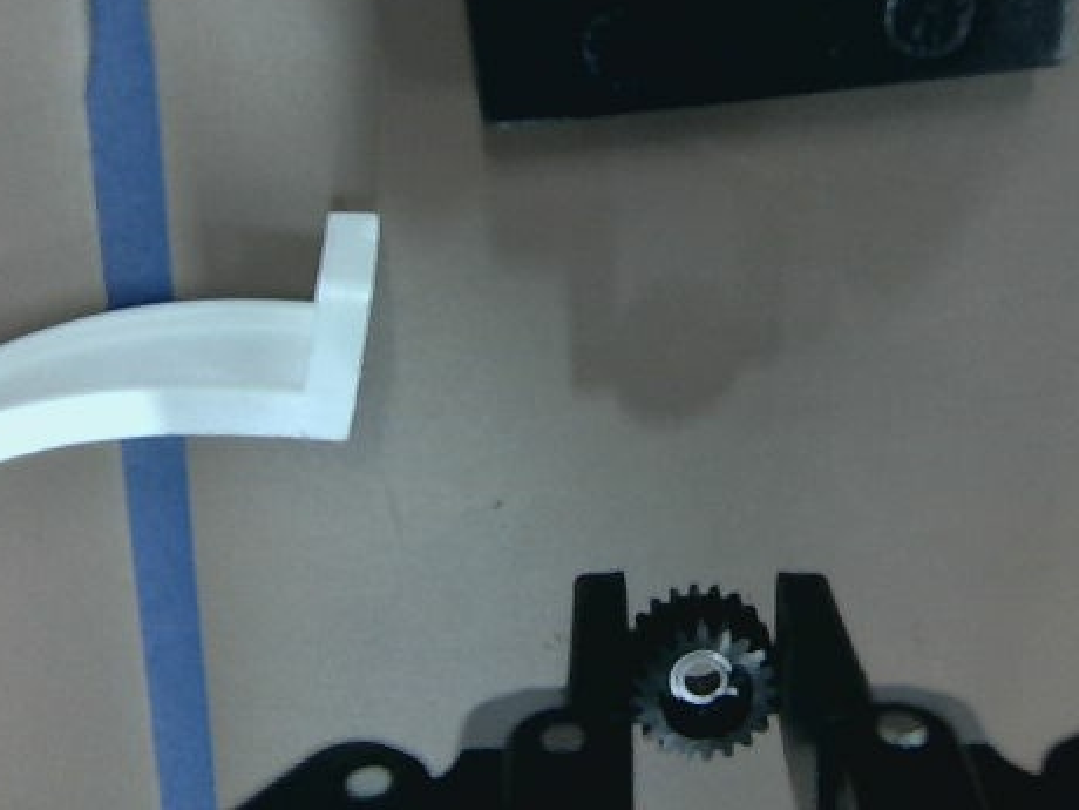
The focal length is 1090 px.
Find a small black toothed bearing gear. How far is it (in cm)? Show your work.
Pixel: (707, 679)
Endpoints: (704, 592), (704, 757)
Size in pixels = 757 - 592 = 165 px
Physical size ~ 2.3 cm
Depth = focal length * physical size / size in pixels = 1090 * 2.3 / 165 = 15.2 cm
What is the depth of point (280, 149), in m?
0.16
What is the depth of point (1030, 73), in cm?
17.7
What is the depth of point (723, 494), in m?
0.20
